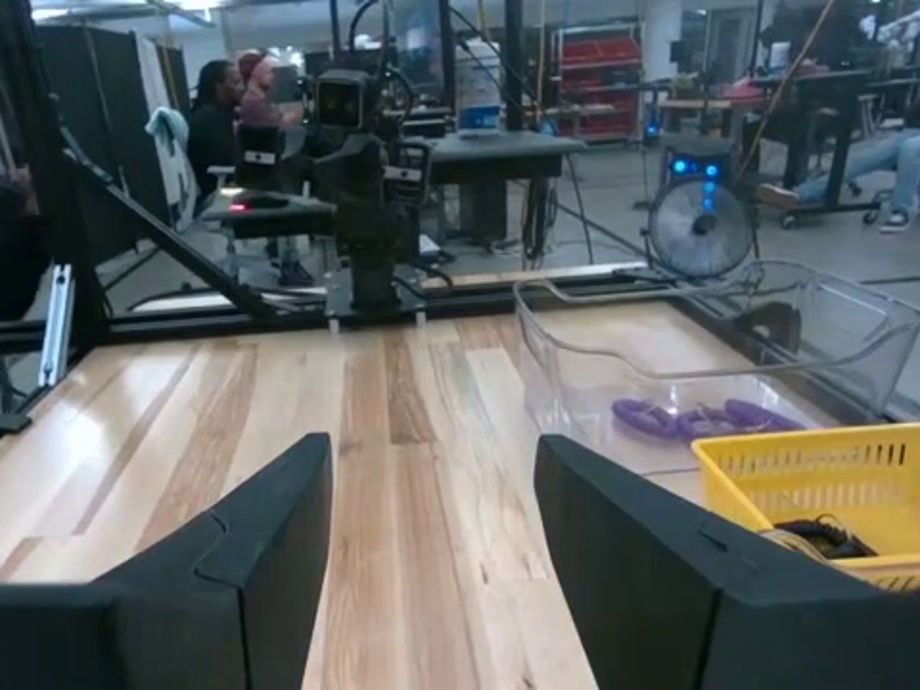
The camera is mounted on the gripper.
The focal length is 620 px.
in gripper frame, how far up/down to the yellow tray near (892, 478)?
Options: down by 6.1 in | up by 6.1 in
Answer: down by 6.1 in
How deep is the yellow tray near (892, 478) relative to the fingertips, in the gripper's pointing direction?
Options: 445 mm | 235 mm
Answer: 235 mm
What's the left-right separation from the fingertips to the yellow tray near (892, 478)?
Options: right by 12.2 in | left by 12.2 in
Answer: right by 12.2 in
